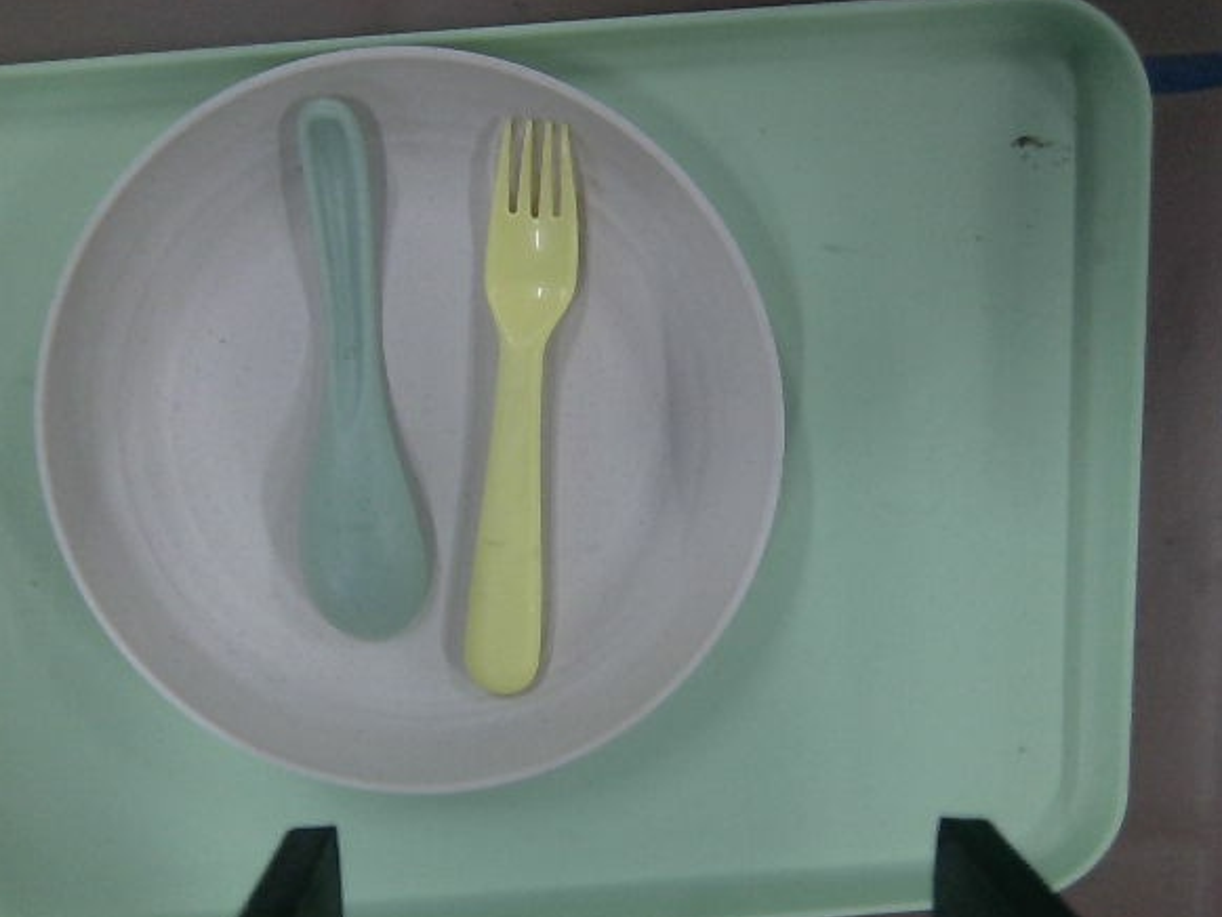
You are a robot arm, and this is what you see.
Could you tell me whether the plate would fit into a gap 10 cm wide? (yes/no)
no
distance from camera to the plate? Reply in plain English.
Depth: 28 cm.
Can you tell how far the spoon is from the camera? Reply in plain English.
I'd say 29 cm.
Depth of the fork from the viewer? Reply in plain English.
27 cm.
